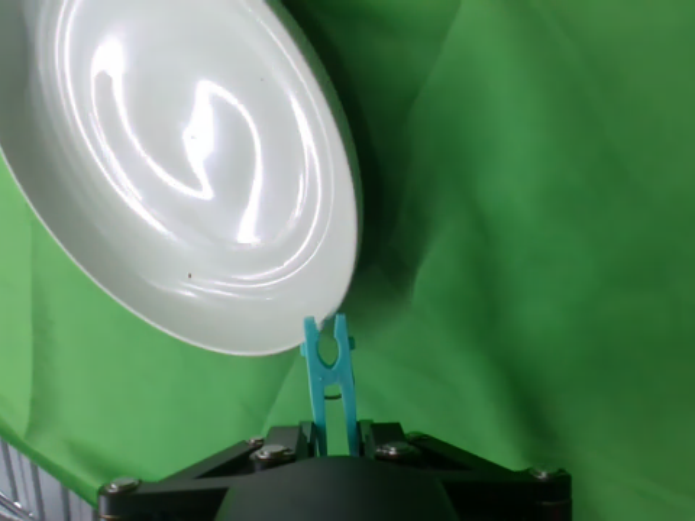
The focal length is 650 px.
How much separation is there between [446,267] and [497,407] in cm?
7.2

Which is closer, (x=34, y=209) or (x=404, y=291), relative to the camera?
(x=404, y=291)

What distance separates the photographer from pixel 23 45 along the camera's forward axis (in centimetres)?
28.2

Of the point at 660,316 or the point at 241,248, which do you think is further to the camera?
the point at 241,248

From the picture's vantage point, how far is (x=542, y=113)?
207 millimetres

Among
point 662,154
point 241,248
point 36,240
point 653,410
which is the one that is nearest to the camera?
point 662,154

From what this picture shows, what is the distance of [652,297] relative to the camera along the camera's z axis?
8.77 inches

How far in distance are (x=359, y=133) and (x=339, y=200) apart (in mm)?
26

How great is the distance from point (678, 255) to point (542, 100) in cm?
6.6

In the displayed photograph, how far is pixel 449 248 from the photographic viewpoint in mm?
252

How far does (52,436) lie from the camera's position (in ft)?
1.865

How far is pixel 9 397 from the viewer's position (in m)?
0.570

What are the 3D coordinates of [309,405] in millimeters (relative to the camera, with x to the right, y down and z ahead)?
(-21, 79, 358)

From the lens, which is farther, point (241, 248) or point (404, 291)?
point (241, 248)

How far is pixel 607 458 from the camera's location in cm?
27.0

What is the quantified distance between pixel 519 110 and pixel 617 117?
1.16 inches

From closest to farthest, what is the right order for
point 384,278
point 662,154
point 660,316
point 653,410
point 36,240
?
point 662,154, point 660,316, point 653,410, point 384,278, point 36,240

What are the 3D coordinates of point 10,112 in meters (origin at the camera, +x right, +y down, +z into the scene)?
(-0.153, -0.068, 0.299)

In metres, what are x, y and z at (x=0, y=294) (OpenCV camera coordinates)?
(-0.248, 0.024, 0.470)

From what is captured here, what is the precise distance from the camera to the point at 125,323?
0.407 metres

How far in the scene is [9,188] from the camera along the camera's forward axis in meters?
0.388

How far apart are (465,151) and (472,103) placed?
17 millimetres

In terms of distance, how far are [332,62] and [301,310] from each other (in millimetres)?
109
